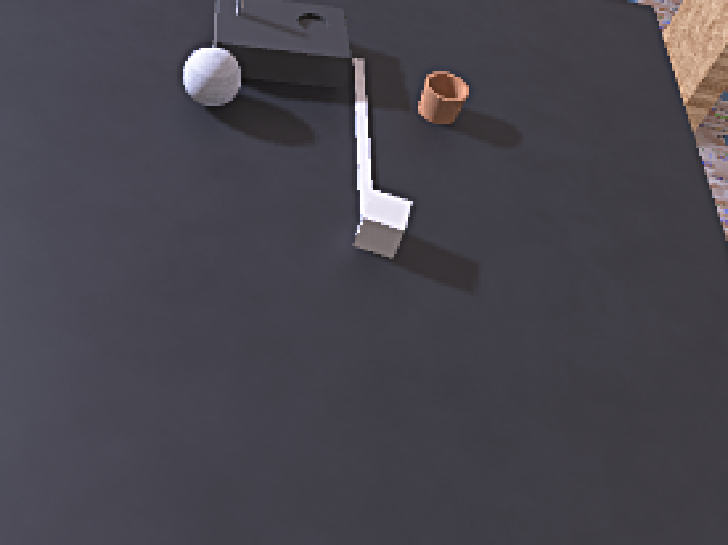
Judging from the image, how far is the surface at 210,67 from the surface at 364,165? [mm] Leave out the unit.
174
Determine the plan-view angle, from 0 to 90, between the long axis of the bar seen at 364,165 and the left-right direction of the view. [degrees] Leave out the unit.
88
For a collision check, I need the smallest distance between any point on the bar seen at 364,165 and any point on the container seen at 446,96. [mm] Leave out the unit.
59
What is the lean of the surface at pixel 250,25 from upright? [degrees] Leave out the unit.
88
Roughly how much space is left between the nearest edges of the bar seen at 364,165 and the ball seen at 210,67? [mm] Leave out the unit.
125
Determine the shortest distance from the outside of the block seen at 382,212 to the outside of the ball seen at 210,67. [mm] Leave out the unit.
177
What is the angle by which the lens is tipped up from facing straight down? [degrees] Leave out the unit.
42
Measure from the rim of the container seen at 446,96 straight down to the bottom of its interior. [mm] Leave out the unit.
31
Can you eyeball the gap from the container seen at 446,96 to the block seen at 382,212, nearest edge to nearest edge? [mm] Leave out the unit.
168
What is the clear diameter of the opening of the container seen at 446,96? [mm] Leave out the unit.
41
